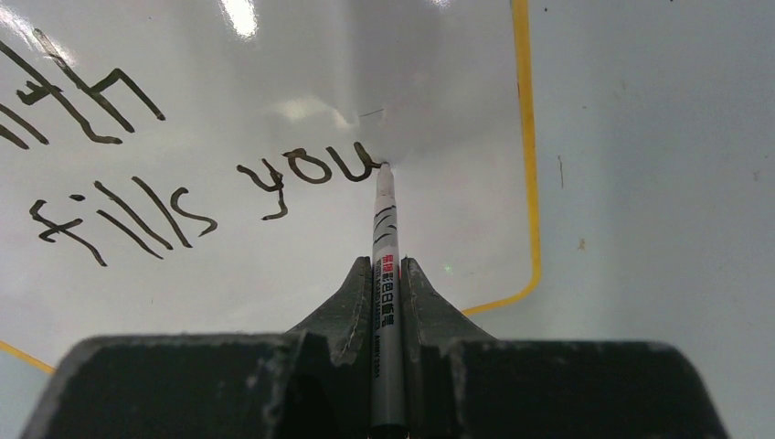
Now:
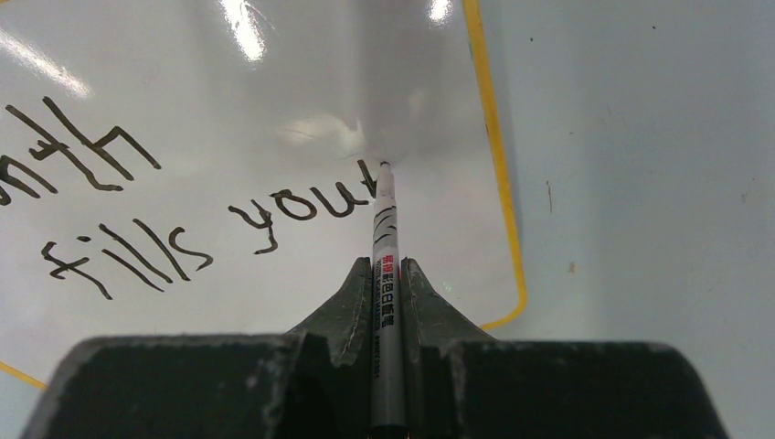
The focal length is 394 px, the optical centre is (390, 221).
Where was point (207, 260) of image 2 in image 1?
[211, 225]
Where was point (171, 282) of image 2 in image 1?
[171, 248]
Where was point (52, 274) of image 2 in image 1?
[41, 237]
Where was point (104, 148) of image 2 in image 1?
[102, 94]
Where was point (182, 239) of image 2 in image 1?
[185, 200]
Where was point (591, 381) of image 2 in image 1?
on the gripper
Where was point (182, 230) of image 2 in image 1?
[185, 191]
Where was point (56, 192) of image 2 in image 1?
[47, 143]
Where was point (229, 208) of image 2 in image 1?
[238, 167]
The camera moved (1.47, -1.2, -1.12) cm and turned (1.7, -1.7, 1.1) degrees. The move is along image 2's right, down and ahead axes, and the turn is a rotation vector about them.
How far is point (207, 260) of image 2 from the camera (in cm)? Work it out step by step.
Same point in image 1: (211, 225)
Lens distortion: small
With the camera's turn undone = (211, 225) rotated by (-1.7, 1.7, -1.1) degrees = (225, 240)
Parallax in y = 240 − 260 = -20 px
Pixels from centre = 240 − 221 = 19 px
Depth = (focal length × move down − pixels from centre × move ahead) / parallax = (394 × (-1.2) − 19 × (-1.12)) / (-20) = (-472.8 − (-21.28)) / (-20) = -451.52 / (-20) = 22.6 cm
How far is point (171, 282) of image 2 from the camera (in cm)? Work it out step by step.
Same point in image 1: (171, 248)
Lens distortion: small
With the camera's turn undone = (171, 248) rotated by (-1.7, 1.7, -1.1) degrees = (186, 263)
Parallax in y = 263 − 282 = -19 px
Pixels from centre = 263 − 221 = 42 px
Depth = (focal length × move down − pixels from centre × move ahead) / parallax = (394 × (-1.2) − 42 × (-1.12)) / (-19) = (-472.8 − (-47.04)) / (-19) = -425.76 / (-19) = 22.4 cm
